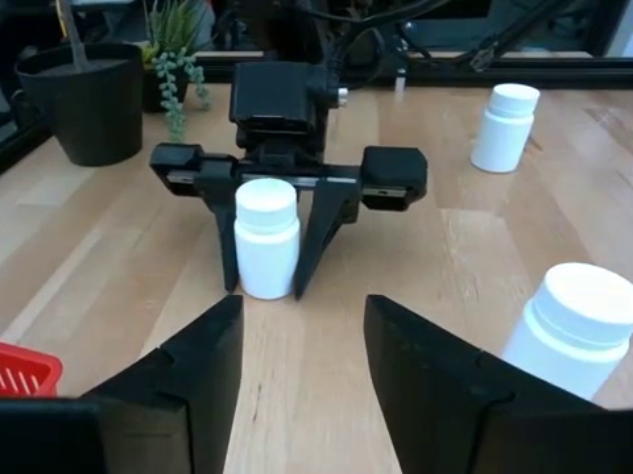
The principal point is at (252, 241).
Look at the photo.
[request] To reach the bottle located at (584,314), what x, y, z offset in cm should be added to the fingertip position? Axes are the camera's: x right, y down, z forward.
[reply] (11.9, 0.9, 5.4)
